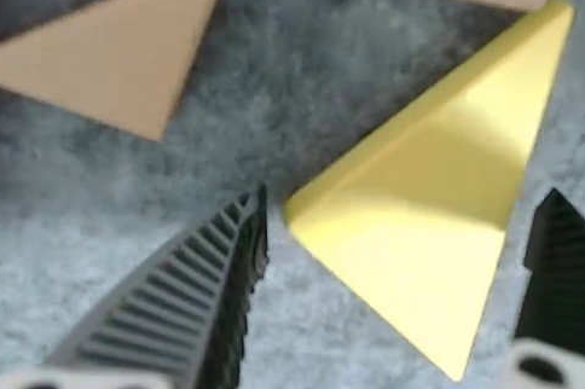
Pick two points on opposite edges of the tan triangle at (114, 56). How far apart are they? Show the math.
Physical size ~ 2.6 cm
Opposite edges: (92, 4), (148, 138)
Apparent size = sqrt((148 - 92)**2 + (138 - 4)**2) = 145 px
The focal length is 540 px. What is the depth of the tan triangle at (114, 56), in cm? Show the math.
Depth = focal length * physical size / apparent size = 540 * 2.6 / 145 = 9.7 cm
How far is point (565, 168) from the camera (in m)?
0.137
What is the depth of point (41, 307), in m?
0.128
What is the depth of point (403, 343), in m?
0.153
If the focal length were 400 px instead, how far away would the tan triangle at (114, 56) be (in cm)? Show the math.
Depth = focal length * physical size / apparent size = 400 * 2.6 / 145 = 7.2 cm
